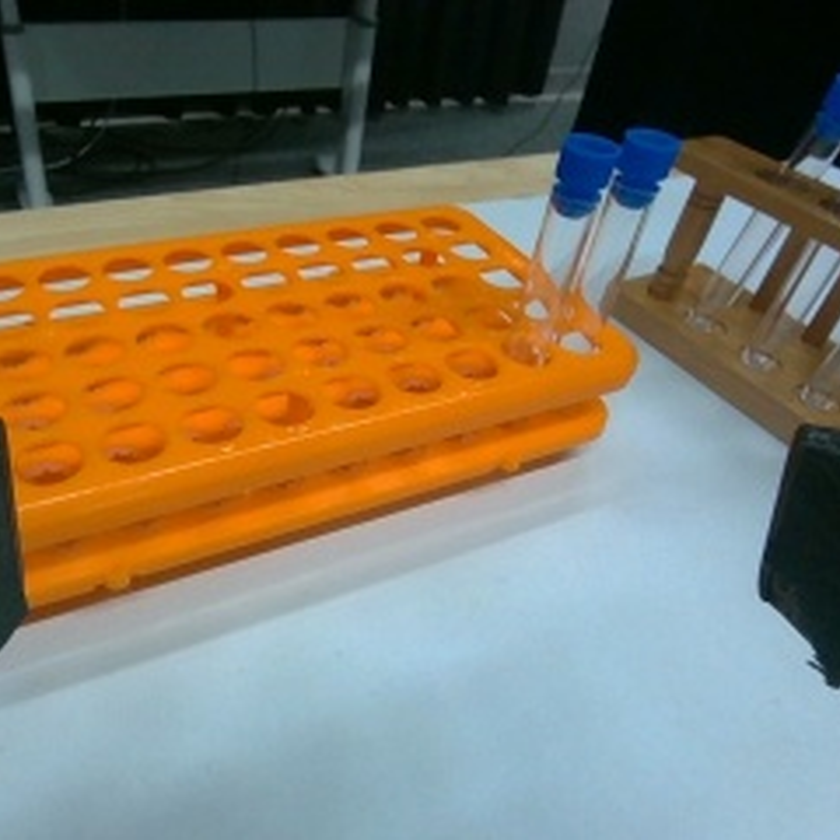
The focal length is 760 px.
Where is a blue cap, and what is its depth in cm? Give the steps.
Position in the image: (649, 148)
Endpoints: (630, 207), (655, 131)
Apparent size = sqrt((655 - 630)^2 + (207 - 131)^2) = 80 px
Physical size: about 2.3 cm
Distance from the camera = focal length * physical size / apparent size = 760 * 2.3 / 80 = 21.8 cm
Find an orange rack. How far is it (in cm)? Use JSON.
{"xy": [250, 383], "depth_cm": 23.2}
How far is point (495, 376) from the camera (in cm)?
25.1
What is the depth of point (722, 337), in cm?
34.4
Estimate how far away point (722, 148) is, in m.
0.328
